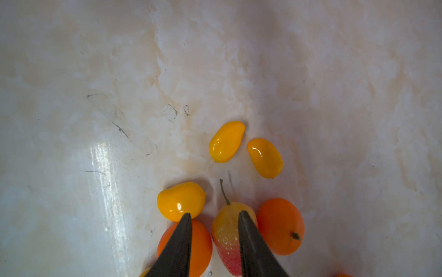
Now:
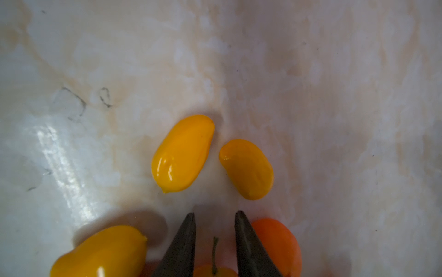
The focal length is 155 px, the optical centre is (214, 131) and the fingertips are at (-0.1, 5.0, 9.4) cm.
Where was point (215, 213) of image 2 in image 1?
[243, 189]
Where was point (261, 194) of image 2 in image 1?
[273, 174]
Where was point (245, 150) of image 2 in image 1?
[264, 145]
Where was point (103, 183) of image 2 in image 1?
[180, 157]
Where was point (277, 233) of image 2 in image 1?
[285, 204]
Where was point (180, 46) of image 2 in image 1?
[226, 84]
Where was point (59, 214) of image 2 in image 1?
[158, 171]
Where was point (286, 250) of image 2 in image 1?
[291, 214]
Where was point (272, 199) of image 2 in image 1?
[284, 187]
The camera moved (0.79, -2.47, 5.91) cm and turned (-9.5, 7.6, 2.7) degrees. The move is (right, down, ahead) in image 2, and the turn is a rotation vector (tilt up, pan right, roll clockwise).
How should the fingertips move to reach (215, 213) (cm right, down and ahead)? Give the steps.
Match in image 1: (243, 189)
Lens distortion: small
With the camera's turn undone = (243, 189) rotated by (9.5, -7.6, -2.7) degrees = (223, 160)
Shift in y = 160 - 213 = -53 px
Pixels from centre = 160 - 131 = 29 px
Depth = (focal length * move down - pixels from centre * move ahead) / shift = (155 * (-2.47) - 29 * 5.91) / (-53) = (-382.85 - 171.39) / (-53) = -554.24 / (-53) = 10.5 cm
Right of the camera ~ 0.1 cm
Down from the camera ~ 5.2 cm
From the fingertips = (right, down, depth) - fingertips = (0.1, 5.2, 10.5) - (-0.1, 5.0, 9.4) = (0.2, 0.2, 1.1) cm
Between the fingers? maybe
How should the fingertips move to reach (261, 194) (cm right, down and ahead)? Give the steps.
Match in image 1: (273, 174)
Lens distortion: small
With the camera's turn undone = (273, 174) rotated by (9.5, -7.6, -2.7) degrees = (250, 144)
Shift in y = 144 - 194 = -50 px
Pixels from centre = 144 - 131 = 13 px
Depth = (focal length * move down - pixels from centre * move ahead) / shift = (155 * (-2.47) - 13 * 5.91) / (-50) = (-382.85 - 76.83) / (-50) = -459.68 / (-50) = 9.2 cm
Right of the camera ~ 2.8 cm
Down from the camera ~ 3.5 cm
From the fingertips = (right, down, depth) - fingertips = (2.8, 3.5, 9.2) - (-0.1, 5.0, 9.4) = (2.9, -1.5, -0.2) cm
Between the fingers? maybe
